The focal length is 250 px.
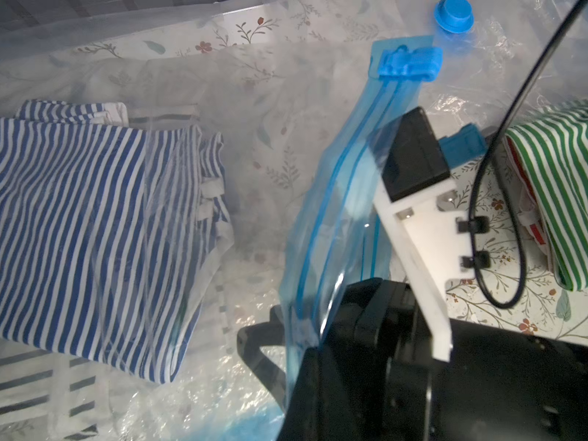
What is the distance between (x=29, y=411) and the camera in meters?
0.23

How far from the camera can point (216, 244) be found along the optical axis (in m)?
0.26

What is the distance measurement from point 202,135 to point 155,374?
0.23 meters

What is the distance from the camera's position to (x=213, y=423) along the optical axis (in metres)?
0.23

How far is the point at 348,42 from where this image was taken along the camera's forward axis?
31.6 centimetres

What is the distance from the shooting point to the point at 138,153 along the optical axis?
0.930ft

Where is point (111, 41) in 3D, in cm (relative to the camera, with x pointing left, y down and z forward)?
(21.7, -20.2, 31.8)

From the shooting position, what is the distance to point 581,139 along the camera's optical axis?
22.1cm

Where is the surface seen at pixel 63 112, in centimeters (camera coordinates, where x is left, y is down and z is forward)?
(25.2, -11.2, 29.7)

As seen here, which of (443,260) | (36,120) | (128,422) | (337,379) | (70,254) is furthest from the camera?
(36,120)

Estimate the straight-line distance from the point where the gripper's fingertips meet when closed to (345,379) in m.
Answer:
0.01

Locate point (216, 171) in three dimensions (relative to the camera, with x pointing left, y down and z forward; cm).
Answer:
(8.3, -5.0, 27.9)

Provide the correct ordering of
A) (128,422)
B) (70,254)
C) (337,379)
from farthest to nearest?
(70,254) → (128,422) → (337,379)

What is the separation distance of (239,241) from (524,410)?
0.23m

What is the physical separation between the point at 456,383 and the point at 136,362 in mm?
262

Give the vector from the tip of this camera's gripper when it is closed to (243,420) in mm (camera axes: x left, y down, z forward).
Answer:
(53, 117, 131)

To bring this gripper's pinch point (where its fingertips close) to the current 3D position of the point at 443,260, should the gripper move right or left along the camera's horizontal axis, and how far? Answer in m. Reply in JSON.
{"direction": "right", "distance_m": 0.058}

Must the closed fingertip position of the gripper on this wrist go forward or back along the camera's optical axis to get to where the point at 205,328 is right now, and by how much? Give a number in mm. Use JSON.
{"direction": "forward", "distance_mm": 149}

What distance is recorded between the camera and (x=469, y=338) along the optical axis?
94 mm

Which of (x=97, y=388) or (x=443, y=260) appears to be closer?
(x=443, y=260)

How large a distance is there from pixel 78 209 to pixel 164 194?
0.274 ft

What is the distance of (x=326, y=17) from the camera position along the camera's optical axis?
325mm

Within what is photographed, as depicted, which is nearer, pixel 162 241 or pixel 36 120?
pixel 162 241

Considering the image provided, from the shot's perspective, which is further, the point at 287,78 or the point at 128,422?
the point at 287,78

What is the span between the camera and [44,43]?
0.32m

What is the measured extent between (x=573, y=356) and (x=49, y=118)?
17.84 inches

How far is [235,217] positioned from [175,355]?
0.431 ft
